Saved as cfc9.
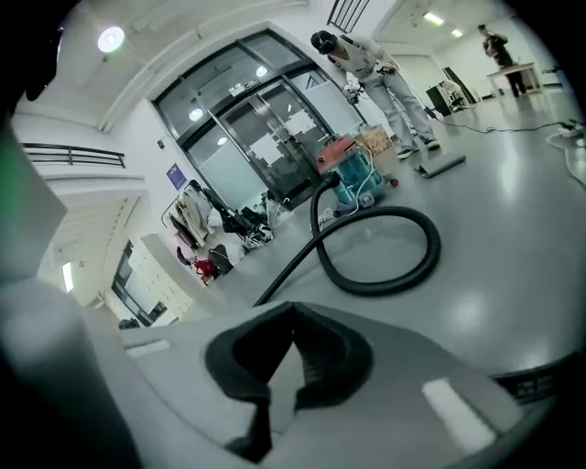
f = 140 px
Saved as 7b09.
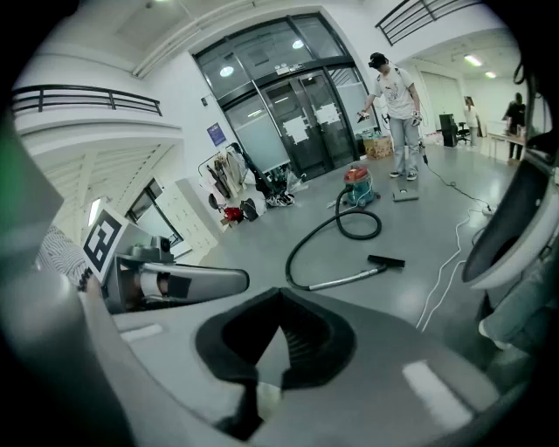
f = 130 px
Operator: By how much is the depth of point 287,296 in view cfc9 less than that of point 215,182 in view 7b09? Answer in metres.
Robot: 1.85 meters
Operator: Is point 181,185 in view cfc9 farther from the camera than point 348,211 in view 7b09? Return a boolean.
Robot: true
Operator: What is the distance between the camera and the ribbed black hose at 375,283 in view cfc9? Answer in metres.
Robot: approx. 0.33 meters
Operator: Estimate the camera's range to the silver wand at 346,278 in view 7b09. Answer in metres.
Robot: approx. 0.82 meters
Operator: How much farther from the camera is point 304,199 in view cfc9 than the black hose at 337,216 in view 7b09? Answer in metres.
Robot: 1.38 meters
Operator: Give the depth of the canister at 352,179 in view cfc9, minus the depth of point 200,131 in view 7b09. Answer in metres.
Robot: -1.55 meters
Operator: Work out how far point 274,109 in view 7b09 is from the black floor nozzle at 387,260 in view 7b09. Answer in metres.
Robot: approx. 3.39 meters
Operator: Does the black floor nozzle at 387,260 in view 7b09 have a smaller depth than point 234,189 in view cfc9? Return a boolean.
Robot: true
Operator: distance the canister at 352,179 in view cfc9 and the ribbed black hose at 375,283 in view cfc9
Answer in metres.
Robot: approx. 0.59 meters
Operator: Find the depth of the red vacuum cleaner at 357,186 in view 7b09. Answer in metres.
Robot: approx. 1.32 meters
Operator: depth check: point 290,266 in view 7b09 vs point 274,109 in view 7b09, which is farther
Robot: point 274,109 in view 7b09
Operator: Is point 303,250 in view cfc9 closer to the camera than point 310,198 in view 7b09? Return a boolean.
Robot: true
